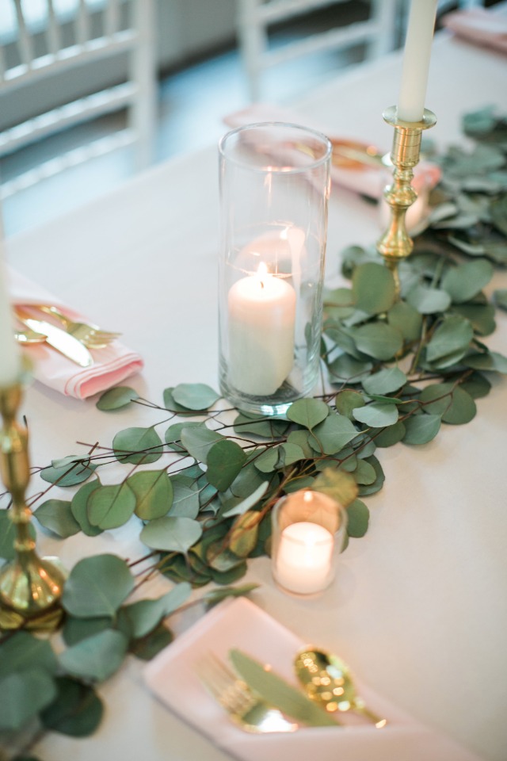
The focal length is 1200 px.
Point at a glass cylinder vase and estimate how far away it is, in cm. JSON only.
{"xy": [271, 262], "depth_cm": 106.4}
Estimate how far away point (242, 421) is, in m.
1.079
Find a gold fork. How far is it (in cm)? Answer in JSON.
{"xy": [79, 327], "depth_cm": 115.0}
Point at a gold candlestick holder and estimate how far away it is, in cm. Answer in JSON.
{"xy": [402, 188], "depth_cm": 114.4}
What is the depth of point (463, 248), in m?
1.305
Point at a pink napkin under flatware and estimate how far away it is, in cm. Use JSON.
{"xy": [339, 173], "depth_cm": 142.6}
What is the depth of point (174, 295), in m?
1.249
